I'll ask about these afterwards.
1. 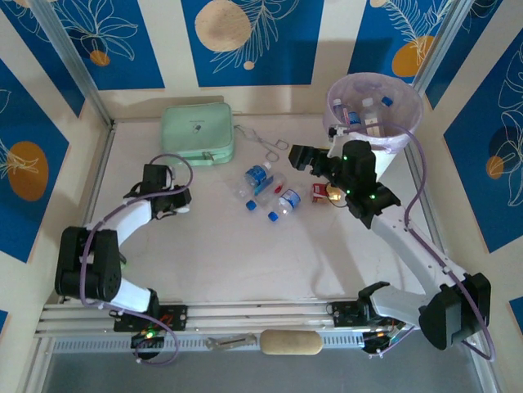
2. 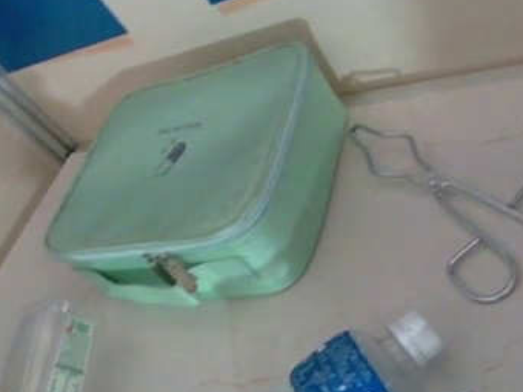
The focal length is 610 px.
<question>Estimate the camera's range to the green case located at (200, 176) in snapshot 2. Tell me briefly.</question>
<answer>It's roughly 19.8 inches from the lens.</answer>
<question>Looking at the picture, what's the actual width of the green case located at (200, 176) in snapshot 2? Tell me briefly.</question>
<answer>Somewhere near 11.1 inches.</answer>
